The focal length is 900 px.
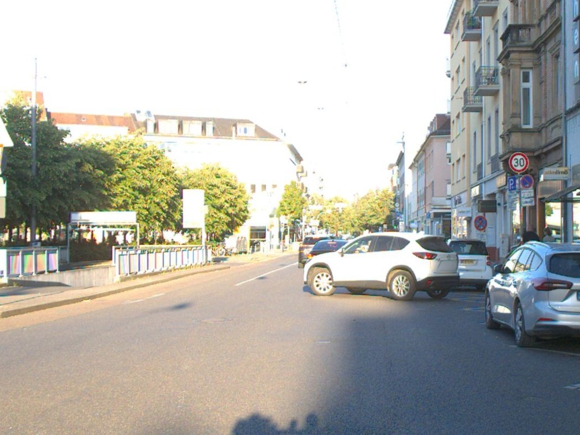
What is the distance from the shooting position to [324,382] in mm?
9328

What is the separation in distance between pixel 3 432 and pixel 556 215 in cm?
2872

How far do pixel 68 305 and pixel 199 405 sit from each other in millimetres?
15548

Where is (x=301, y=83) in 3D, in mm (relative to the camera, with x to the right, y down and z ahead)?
(510, -5694, 40226)

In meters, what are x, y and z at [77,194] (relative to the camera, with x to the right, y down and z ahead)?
(-12.03, -1.25, 52.74)

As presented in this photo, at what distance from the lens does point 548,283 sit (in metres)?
11.8

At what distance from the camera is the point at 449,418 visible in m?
7.43

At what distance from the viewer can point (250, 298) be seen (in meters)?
22.3

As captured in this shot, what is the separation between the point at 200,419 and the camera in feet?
24.7

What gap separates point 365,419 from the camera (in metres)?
7.41

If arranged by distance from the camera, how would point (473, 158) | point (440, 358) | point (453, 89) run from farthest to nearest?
point (453, 89), point (473, 158), point (440, 358)

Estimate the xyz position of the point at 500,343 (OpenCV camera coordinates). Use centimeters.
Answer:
(304, 174, 1270)

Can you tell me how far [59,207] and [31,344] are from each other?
127 feet

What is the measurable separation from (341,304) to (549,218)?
1533 centimetres

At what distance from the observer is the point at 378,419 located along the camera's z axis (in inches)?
290

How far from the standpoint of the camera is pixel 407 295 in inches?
884

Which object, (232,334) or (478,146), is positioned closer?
(232,334)

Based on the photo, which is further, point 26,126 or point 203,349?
point 26,126

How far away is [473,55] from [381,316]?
4059 cm

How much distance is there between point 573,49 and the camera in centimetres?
2787

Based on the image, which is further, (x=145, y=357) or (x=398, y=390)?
(x=145, y=357)

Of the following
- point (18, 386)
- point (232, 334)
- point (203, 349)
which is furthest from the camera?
point (232, 334)

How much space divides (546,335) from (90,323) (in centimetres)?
860
